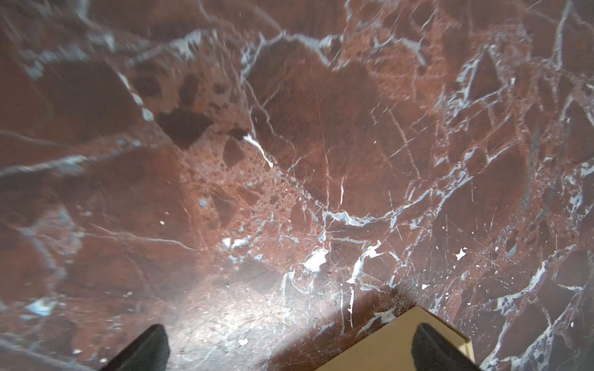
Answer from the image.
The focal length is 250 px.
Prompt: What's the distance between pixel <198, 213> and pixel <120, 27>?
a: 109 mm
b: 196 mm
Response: a

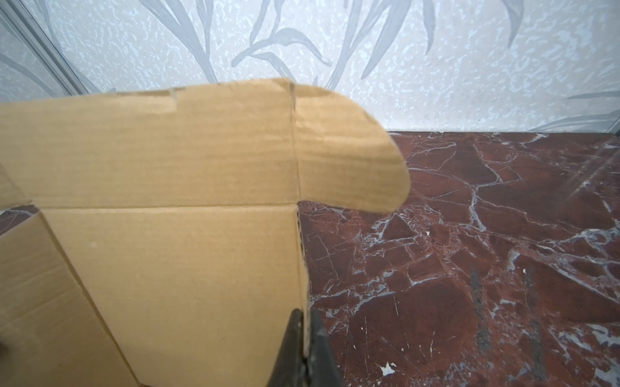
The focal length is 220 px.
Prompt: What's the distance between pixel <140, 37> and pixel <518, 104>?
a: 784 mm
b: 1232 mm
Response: a

